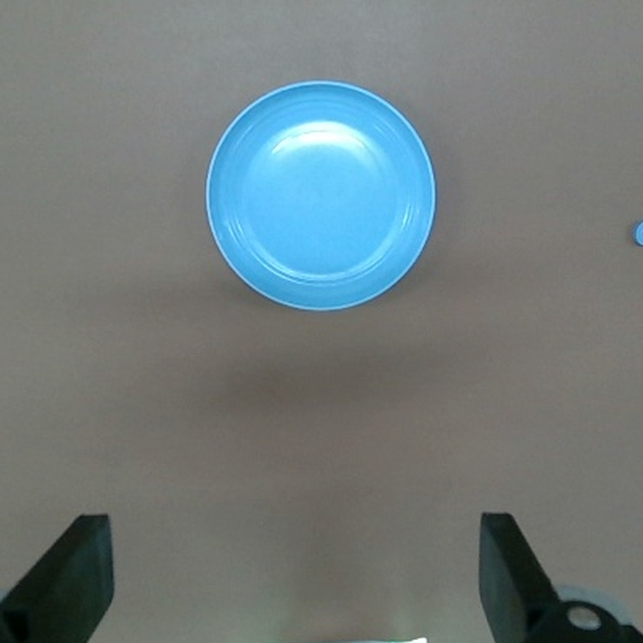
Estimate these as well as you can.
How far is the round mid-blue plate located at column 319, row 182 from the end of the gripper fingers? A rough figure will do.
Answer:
Approx. 42cm.
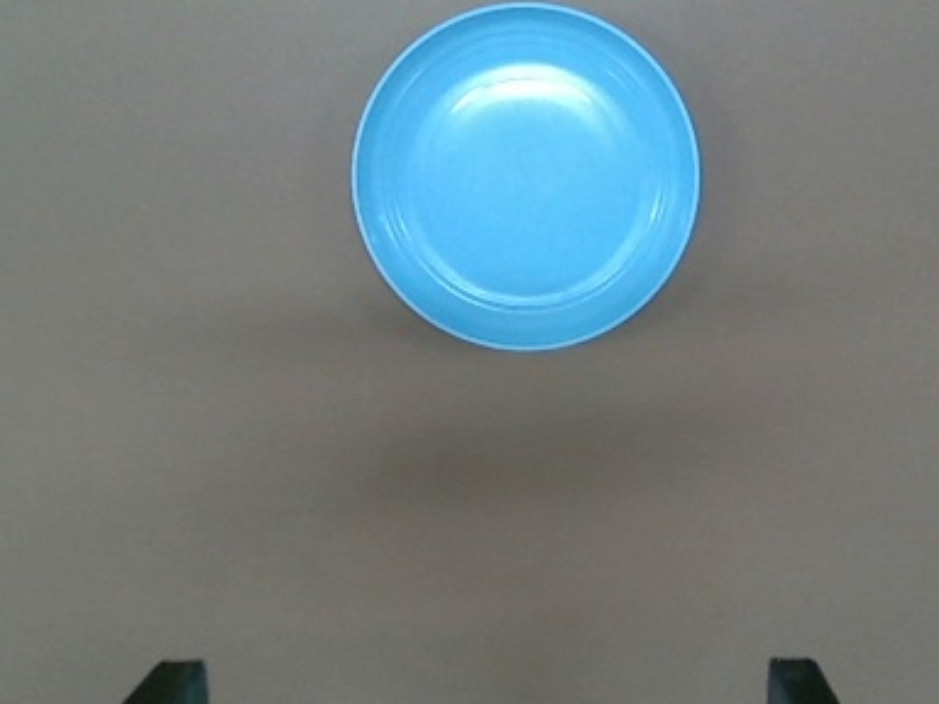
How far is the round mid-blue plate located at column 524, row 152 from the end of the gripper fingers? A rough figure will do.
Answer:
Approx. 42cm.
